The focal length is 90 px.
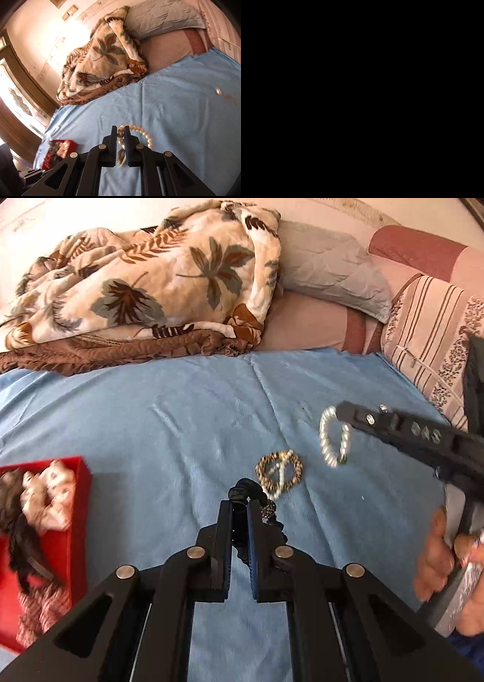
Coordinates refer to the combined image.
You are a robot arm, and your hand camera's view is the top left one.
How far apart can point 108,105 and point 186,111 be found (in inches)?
11.98

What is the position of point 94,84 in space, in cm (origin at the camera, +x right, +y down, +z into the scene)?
(-12.7, -10.0, 46.3)

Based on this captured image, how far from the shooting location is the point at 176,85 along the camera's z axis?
9.83 inches

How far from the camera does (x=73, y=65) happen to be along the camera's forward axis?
1.846 ft

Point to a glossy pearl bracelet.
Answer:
[144,134]

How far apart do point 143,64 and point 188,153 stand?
36.9 cm

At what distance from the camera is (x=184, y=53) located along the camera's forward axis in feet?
0.971

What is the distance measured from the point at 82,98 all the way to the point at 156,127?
1.595 feet

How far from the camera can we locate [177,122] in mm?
177

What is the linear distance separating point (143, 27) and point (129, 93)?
11.27 inches

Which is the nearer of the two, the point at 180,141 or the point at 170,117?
the point at 180,141

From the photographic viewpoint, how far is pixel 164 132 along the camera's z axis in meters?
0.183

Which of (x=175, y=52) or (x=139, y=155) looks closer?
(x=139, y=155)

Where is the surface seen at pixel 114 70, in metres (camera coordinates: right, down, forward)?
(-0.021, -0.157, 0.411)

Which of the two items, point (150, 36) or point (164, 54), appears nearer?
point (150, 36)

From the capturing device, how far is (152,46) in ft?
1.075

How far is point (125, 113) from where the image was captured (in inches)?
11.94

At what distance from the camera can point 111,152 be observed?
0.075 m
